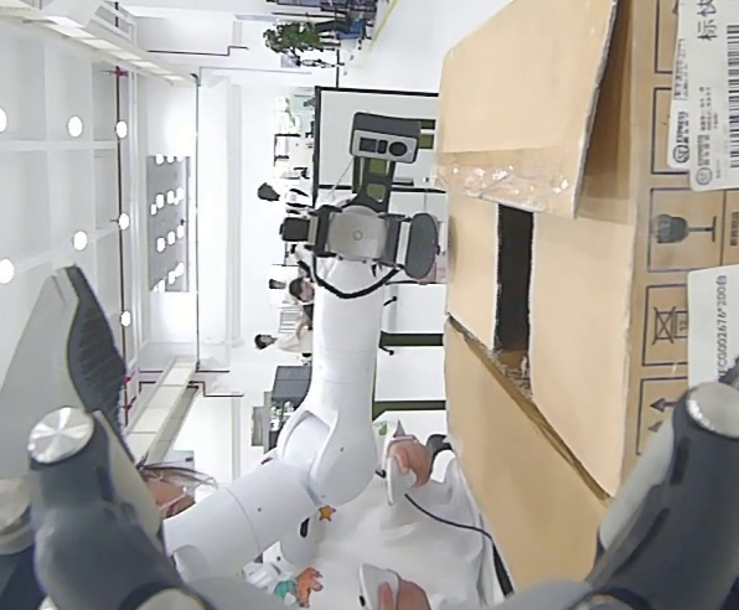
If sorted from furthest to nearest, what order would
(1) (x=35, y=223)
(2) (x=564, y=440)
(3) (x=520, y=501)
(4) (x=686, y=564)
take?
(1) (x=35, y=223) > (3) (x=520, y=501) > (2) (x=564, y=440) > (4) (x=686, y=564)

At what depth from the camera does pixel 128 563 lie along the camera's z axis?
0.072 metres

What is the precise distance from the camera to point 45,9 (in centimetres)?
572.9

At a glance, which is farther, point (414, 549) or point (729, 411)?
point (414, 549)

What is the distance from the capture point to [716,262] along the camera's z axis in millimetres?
226

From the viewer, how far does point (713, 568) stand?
0.065 m

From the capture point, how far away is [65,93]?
22.516 ft

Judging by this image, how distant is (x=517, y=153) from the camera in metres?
0.279

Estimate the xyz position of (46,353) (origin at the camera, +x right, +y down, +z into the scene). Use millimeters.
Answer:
(-55, 8, 104)

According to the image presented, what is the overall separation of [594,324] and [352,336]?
1.650 feet

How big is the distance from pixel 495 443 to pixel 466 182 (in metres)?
0.173

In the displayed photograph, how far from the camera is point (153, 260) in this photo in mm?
7759

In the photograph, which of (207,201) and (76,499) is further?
(207,201)

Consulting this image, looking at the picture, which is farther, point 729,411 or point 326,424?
point 326,424

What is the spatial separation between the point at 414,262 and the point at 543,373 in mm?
243

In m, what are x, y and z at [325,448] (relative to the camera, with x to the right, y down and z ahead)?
(-0.059, 0.181, 0.780)

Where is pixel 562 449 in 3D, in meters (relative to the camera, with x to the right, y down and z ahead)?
(0.093, 0.072, 0.293)

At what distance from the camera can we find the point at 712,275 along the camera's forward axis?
0.228m

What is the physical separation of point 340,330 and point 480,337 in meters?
0.321

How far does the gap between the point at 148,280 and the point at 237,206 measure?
1.633m

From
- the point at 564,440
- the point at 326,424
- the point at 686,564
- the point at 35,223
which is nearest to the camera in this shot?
the point at 686,564

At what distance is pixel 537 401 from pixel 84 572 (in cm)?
27.3

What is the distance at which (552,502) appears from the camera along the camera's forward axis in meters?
0.303
